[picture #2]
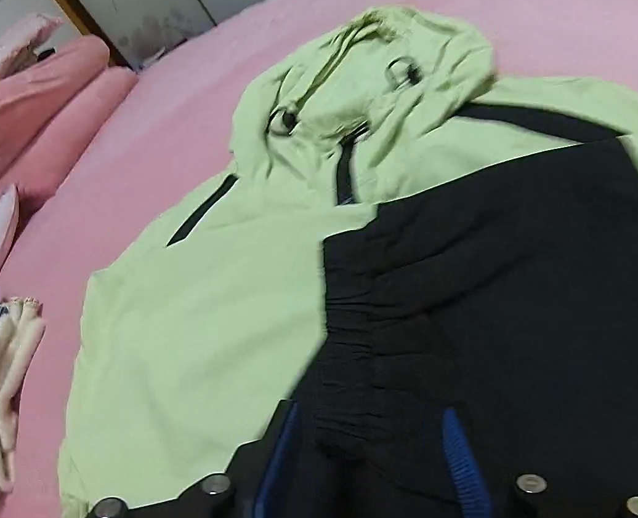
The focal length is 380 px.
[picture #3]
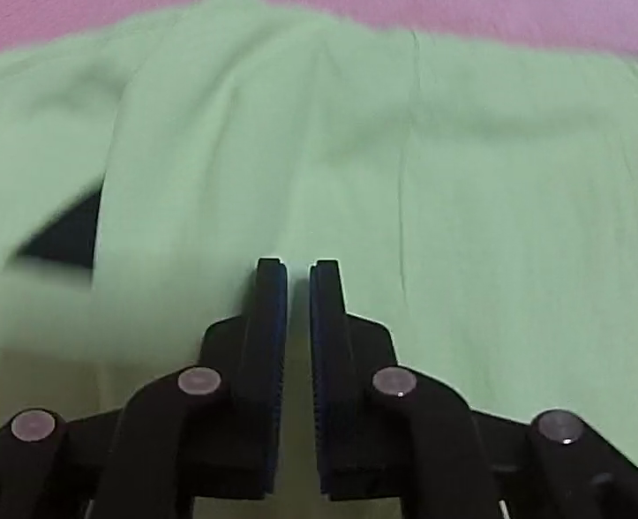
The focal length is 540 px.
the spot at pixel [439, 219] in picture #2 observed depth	18.9 cm
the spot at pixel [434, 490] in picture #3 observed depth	6.4 cm
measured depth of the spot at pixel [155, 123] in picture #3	14.2 cm
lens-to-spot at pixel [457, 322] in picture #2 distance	16.4 cm
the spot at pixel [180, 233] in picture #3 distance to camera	14.0 cm
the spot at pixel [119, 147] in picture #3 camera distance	14.0 cm
